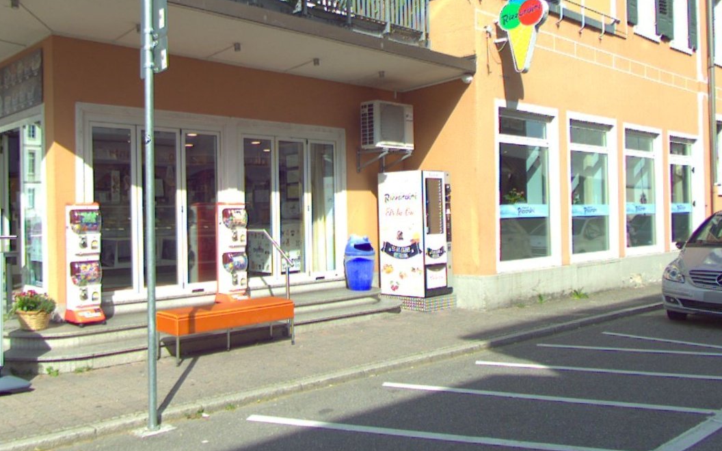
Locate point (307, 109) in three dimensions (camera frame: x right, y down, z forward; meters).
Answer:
(-0.78, -1.61, 9.75)

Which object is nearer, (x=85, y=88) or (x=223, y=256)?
(x=85, y=88)

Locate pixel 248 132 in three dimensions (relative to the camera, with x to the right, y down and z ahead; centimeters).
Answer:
(-151, -121, 896)

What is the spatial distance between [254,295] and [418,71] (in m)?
4.09

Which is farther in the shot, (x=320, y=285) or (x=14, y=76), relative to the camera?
(x=320, y=285)

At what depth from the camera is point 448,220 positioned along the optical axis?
35.0ft

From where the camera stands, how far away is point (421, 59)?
9.73 meters

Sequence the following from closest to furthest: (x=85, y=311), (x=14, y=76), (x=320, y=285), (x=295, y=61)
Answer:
(x=85, y=311)
(x=14, y=76)
(x=295, y=61)
(x=320, y=285)

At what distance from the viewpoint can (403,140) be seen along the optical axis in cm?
1055

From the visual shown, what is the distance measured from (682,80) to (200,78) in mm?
12538

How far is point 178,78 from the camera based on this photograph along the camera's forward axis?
8089 mm

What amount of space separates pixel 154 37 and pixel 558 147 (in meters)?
9.04

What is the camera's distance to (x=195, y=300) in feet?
27.1

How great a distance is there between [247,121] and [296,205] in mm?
2169

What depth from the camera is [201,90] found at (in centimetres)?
835

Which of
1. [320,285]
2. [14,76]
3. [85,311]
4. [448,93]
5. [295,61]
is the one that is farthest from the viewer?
[448,93]

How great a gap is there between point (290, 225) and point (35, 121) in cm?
427

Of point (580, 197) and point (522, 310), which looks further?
point (580, 197)

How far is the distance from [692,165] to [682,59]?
102 inches

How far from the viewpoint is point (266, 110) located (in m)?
9.19

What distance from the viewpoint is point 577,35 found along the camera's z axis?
42.3 ft

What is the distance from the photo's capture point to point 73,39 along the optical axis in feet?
23.1

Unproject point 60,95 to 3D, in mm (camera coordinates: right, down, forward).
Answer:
(-3256, -1364, 6941)
